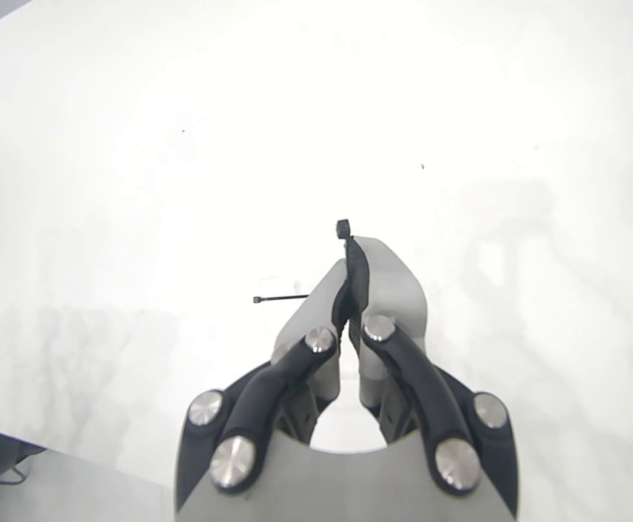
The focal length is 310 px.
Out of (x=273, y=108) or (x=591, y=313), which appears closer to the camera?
(x=591, y=313)

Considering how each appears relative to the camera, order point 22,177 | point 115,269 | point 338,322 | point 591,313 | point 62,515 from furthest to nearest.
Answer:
point 62,515
point 22,177
point 115,269
point 591,313
point 338,322

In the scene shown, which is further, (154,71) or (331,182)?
(154,71)

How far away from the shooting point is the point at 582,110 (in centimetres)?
15.7

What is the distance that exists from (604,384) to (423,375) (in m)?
0.174

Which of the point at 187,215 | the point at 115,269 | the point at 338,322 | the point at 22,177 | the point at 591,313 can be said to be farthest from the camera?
the point at 22,177

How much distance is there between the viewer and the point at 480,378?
0.600ft

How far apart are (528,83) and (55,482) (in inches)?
94.79

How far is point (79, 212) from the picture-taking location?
390 mm

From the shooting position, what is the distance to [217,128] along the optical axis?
0.960 ft

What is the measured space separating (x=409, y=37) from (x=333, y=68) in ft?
0.203

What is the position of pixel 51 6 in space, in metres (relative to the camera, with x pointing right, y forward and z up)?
(-0.329, 0.417, 0.322)

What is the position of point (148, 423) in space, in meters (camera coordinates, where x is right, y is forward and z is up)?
(-0.172, 0.331, -0.172)

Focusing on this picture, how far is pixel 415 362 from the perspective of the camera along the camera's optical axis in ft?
0.231

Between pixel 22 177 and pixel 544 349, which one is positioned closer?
pixel 544 349

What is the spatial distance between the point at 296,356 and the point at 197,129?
296 mm

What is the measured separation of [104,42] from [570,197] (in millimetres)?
492

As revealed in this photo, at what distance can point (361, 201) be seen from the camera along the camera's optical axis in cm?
22.5

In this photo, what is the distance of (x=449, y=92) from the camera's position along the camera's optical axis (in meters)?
0.194

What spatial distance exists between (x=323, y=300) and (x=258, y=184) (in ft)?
0.678

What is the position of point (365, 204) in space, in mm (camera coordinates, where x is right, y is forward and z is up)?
(42, 223, 44)

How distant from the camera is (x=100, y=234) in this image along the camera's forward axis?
0.373 m

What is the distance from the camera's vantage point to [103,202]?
0.371 metres
